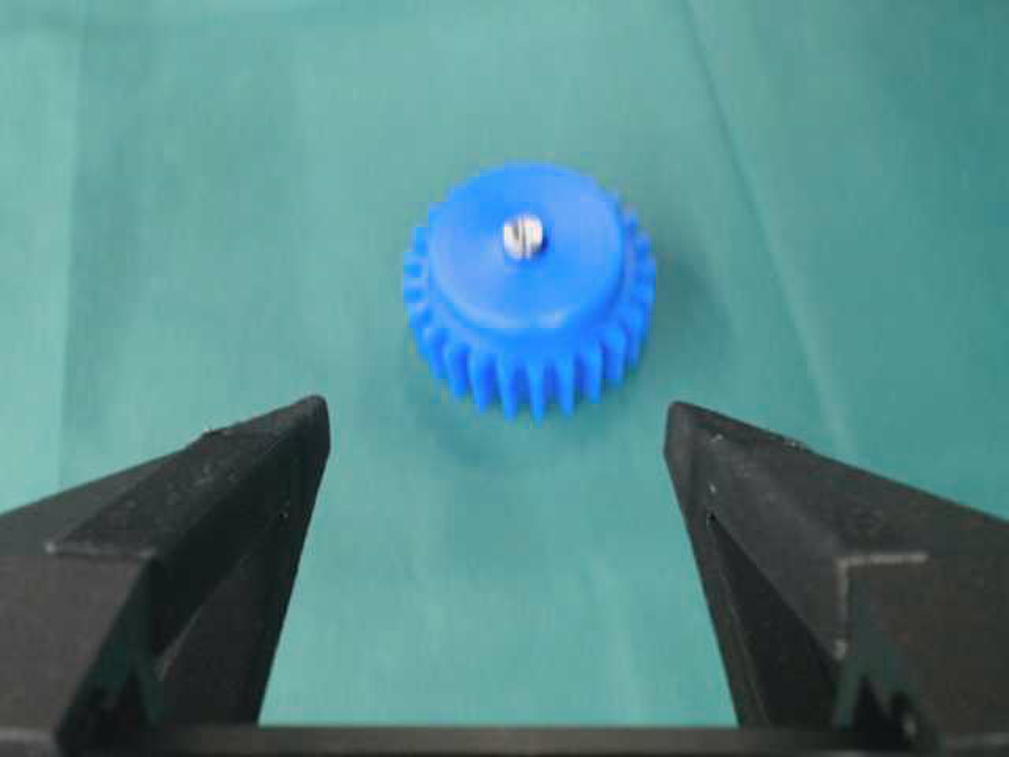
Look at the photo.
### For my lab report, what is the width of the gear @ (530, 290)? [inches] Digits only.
3.0

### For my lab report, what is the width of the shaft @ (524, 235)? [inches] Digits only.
0.5

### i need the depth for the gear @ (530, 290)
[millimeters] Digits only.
298

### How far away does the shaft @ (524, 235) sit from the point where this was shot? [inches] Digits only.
11.9

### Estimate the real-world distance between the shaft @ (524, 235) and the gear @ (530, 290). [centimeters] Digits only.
1.7

